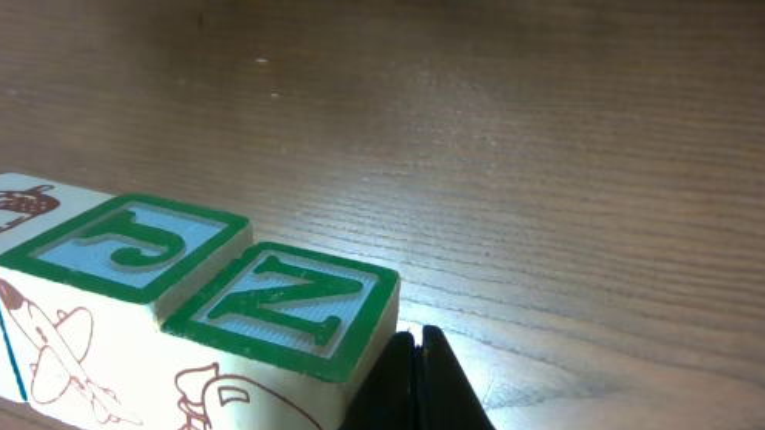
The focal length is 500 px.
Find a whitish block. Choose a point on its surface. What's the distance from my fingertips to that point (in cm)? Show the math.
Where the fingertips would meet: at (401, 372), depth ≈ 9.5 cm
Whitish block: at (101, 276), depth ≈ 8.9 cm
Forward = object depth - fingertip depth = 8.9 - 9.5 = -0.6 cm
Right of the fingertips ≈ -5.4 cm
Down from the fingertips ≈ -1.9 cm
Total distance = sqrt(forward^2 + right^2 + down^2) = sqrt((-0.6)^2 + (-5.4)^2 + (-1.9)^2) = 5.8 cm
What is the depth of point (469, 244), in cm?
23.1
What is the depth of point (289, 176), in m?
0.242
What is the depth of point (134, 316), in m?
0.084
